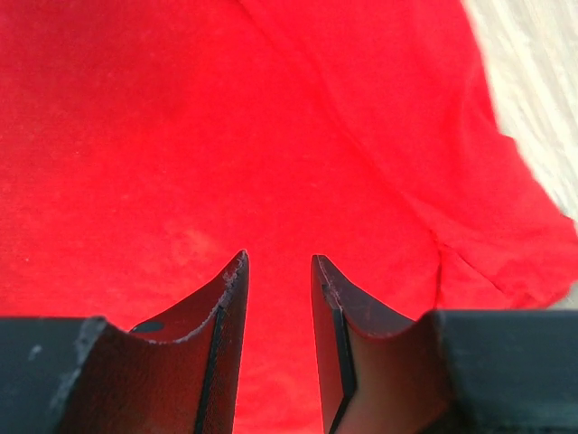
**Question:** How far to go forward till I'm level with the red cloth at pixel [179, 135], in cm?
**Answer:** 7.5 centimetres

